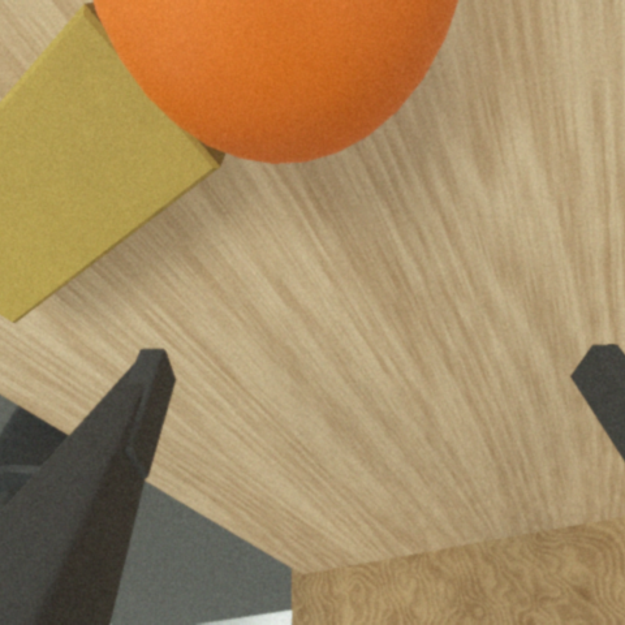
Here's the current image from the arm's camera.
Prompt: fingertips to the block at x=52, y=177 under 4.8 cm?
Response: no

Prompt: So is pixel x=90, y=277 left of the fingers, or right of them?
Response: My answer: left.

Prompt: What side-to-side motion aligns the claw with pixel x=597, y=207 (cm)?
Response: Something like 8.6 cm right.

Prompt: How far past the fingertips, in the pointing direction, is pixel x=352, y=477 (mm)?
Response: 58 mm forward.

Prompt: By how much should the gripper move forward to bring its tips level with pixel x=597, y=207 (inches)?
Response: Around 2.4 in forward.

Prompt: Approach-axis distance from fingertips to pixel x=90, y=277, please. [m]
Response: 0.062 m more.

